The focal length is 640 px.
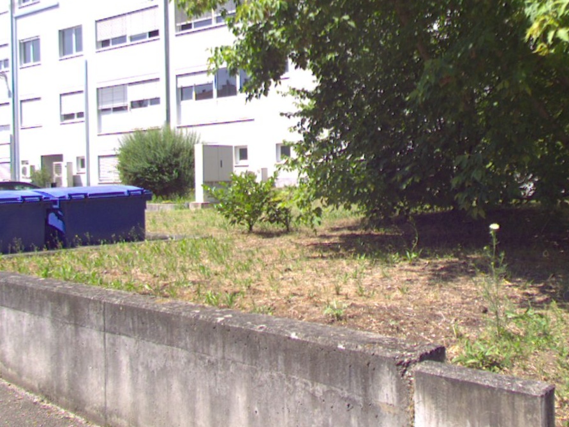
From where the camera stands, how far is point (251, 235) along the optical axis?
7839mm

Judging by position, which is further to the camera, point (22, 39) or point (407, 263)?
point (22, 39)

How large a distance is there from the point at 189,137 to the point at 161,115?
6.25 metres

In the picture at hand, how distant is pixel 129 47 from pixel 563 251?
25.8 metres

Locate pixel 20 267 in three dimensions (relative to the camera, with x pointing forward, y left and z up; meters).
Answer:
(5.44, 2.19, -0.43)

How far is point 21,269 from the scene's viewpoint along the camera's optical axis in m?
5.50

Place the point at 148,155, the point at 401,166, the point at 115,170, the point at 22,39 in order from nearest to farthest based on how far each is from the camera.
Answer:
the point at 401,166
the point at 148,155
the point at 115,170
the point at 22,39

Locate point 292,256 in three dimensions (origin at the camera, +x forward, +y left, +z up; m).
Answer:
(5.59, -0.08, -0.37)

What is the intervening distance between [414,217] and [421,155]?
69 cm

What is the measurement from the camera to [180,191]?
20651 mm

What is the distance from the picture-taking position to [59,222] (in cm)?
735

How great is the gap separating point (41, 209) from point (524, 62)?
5.21 meters

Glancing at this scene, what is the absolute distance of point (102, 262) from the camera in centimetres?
521

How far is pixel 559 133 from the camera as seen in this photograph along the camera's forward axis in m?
4.90

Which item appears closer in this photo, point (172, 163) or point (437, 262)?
point (437, 262)

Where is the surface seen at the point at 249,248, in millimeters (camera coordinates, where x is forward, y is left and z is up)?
(6405, 347, -337)

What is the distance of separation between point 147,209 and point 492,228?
4.23 meters

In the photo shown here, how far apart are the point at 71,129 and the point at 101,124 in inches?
79.1

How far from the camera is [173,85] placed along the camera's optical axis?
26537 mm

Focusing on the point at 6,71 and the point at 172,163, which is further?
the point at 6,71

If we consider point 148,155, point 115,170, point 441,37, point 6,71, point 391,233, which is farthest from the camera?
point 6,71

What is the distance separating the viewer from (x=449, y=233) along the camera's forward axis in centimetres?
711

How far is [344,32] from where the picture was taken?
5731mm
